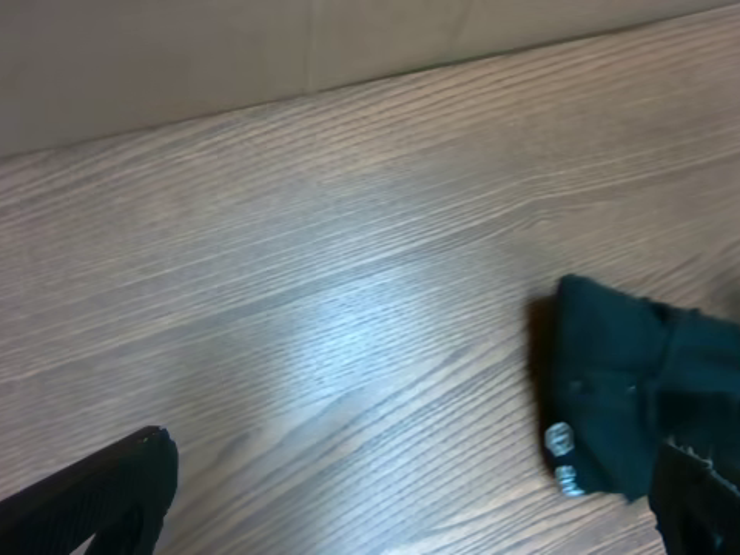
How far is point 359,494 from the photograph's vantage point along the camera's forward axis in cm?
38.2

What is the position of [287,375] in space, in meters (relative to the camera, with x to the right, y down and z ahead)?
(-0.063, 0.076, 0.395)

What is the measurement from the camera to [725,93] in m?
0.529

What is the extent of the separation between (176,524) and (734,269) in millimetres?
551

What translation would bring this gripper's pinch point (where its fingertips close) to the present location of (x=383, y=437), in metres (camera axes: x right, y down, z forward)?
(0.003, 0.091, 0.299)

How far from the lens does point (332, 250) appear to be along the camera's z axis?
423 mm

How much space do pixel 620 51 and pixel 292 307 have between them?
1.456ft

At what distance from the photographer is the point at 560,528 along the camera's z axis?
395 mm

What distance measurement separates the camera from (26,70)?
318 mm

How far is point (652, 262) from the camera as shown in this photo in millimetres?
465

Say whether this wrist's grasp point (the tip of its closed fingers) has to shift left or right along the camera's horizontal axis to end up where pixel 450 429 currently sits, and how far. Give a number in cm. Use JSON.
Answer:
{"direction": "right", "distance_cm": 5.8}

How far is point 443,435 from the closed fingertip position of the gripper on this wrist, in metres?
0.323

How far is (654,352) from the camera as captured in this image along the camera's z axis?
0.384 meters

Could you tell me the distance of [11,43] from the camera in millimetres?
296

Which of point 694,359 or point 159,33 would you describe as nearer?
point 159,33

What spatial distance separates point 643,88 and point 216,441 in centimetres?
53.7

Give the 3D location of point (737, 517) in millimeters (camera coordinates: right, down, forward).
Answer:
(52, 34, 66)

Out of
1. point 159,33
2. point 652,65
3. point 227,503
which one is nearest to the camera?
point 159,33

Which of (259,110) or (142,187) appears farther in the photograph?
(259,110)

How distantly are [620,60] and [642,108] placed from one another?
2.31 inches

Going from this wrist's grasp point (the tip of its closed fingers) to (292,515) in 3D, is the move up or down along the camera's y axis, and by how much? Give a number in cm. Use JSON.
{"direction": "down", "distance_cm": 14.1}

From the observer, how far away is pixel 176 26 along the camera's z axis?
1.056ft

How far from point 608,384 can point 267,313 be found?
0.909ft

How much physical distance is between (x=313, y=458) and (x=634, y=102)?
473 millimetres

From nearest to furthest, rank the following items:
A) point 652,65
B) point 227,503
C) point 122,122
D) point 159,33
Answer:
point 159,33, point 227,503, point 122,122, point 652,65

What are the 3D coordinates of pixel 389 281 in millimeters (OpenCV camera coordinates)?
(17, 3, 424)

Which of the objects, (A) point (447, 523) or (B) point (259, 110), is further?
(B) point (259, 110)
